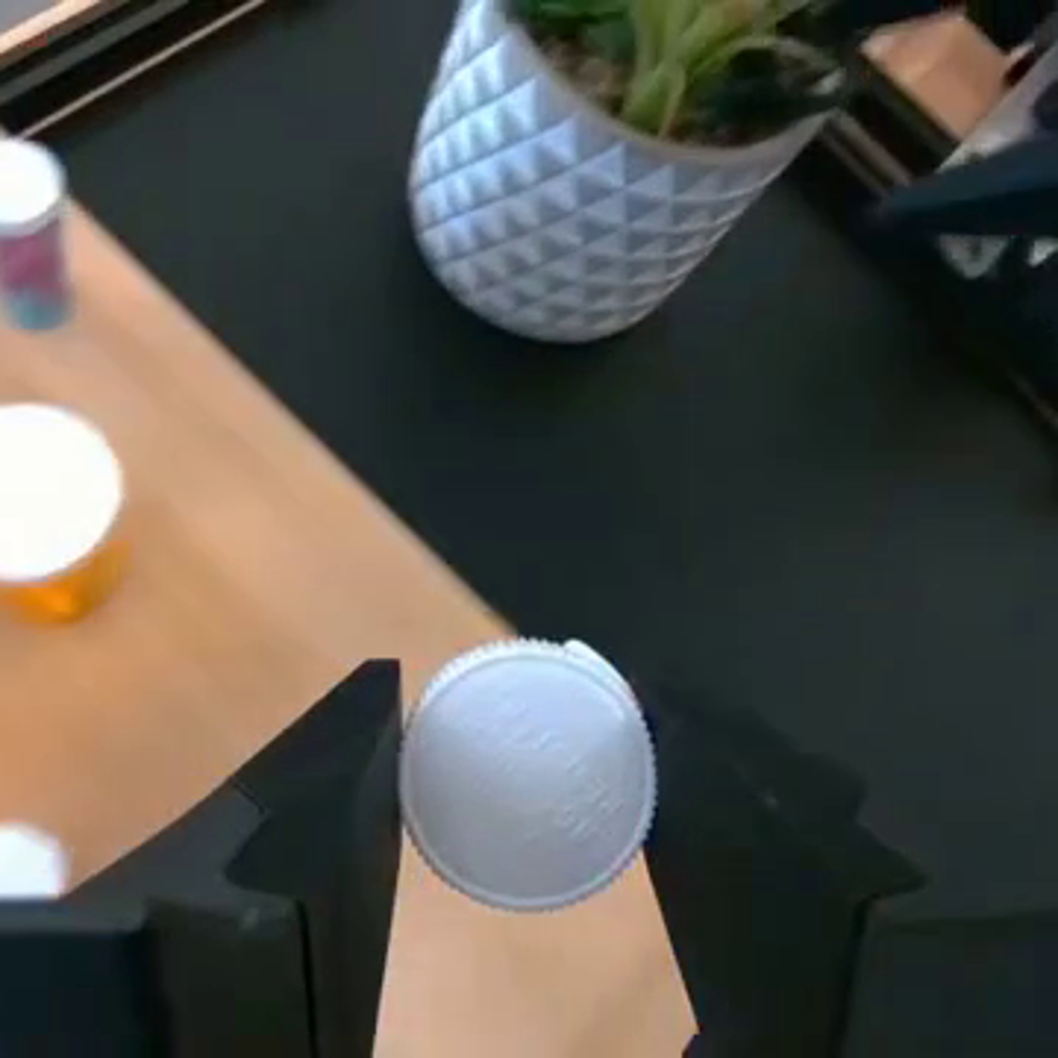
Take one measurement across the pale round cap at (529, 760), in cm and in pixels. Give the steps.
Actual span ≈ 2.6 cm
Edges: (529, 639), (529, 912)
Apparent span = 912 - 639 = 273 px
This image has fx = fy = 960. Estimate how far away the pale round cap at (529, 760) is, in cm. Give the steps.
Depth = focal length × actual span / apparent span = 960 × 2.6 / 273 = 9.1 cm
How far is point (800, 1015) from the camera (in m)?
0.066
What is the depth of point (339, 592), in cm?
31.3
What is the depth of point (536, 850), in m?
0.092
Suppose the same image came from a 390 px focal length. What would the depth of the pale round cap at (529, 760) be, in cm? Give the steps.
Depth = focal length × actual span / apparent span = 390 × 2.6 / 273 = 3.7 cm
